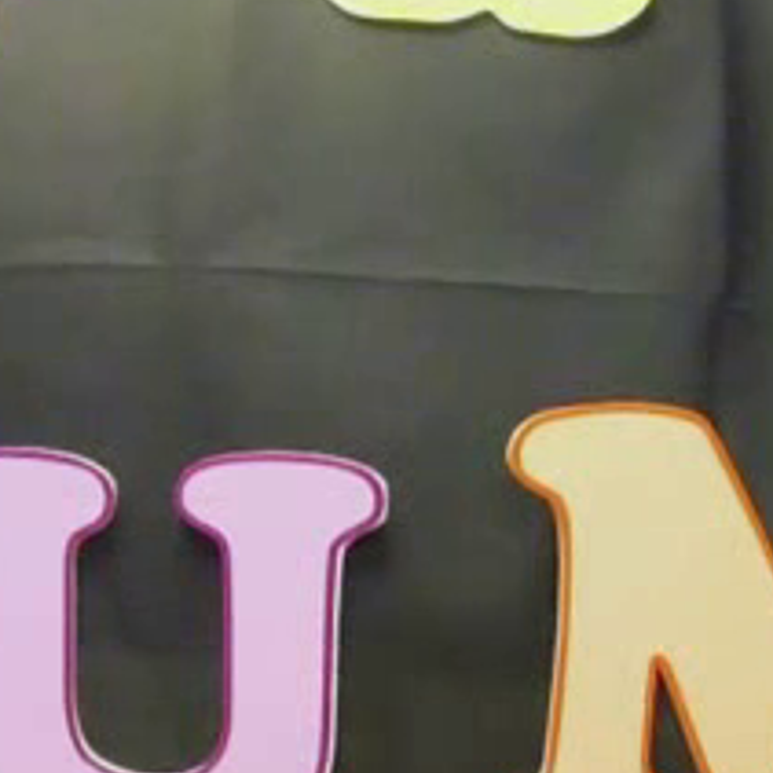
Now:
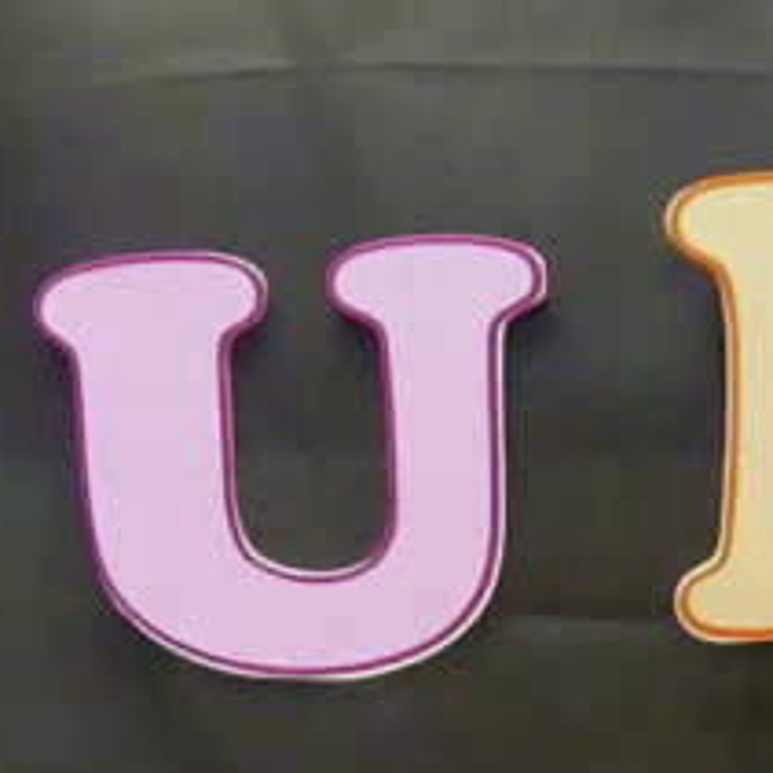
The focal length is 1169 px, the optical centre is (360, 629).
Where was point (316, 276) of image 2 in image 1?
[167, 485]
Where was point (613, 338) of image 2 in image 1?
[451, 563]
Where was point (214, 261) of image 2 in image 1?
[68, 462]
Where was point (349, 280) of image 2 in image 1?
[198, 492]
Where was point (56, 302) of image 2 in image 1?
out of view
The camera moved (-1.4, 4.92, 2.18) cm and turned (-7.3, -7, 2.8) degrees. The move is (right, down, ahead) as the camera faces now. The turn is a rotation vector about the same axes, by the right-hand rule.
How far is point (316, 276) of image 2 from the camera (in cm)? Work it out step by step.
Match in image 1: (167, 485)
Lens distortion: too large to triangulate
Depth ≈ 65.4 cm
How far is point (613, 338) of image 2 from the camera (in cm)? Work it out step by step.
Match in image 1: (451, 563)
Lens distortion: too large to triangulate
Depth ≈ 63.8 cm
